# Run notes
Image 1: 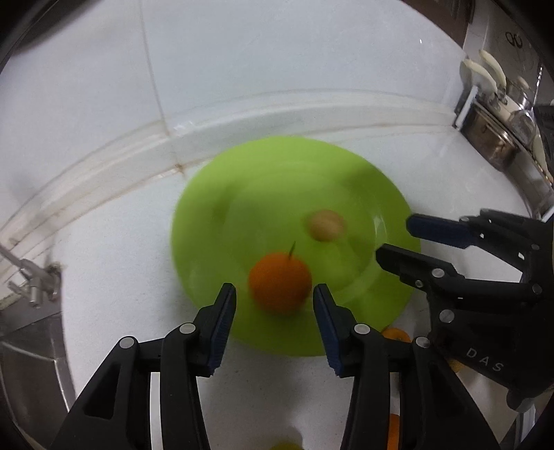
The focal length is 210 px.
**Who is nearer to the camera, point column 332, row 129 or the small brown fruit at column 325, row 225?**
small brown fruit at column 325, row 225

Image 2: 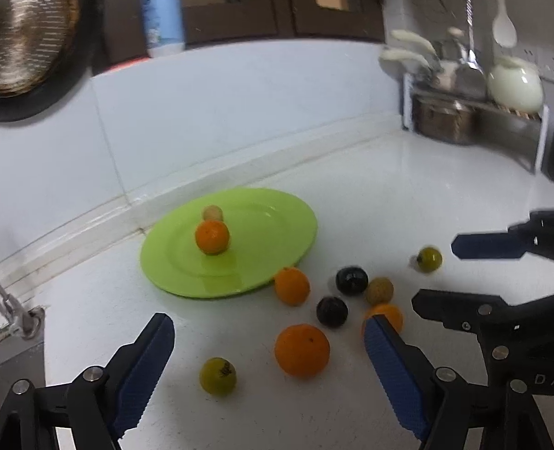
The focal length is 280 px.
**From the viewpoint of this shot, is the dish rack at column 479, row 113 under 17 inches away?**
No.

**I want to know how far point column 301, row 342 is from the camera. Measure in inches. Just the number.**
7.1

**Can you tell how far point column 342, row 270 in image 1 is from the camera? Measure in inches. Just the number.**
6.3

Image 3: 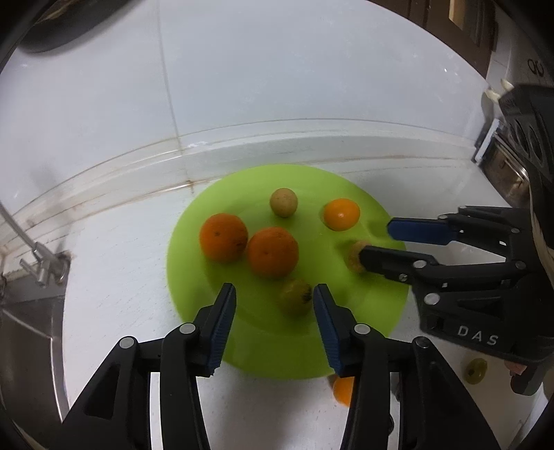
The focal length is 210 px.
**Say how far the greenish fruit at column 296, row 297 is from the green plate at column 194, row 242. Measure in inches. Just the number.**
3.9

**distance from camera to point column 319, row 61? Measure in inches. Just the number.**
6.9

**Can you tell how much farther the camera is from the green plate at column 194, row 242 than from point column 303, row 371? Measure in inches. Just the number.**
2.3

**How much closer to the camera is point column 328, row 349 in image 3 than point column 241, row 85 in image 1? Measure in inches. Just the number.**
4.1

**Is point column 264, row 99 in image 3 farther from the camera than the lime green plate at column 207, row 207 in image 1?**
Yes.

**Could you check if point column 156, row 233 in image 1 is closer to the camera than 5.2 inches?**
No.

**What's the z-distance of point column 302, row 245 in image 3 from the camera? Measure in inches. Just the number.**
7.6

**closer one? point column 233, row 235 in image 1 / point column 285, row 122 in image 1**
point column 233, row 235 in image 1

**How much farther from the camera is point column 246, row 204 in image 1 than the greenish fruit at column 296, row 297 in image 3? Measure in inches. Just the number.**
1.9

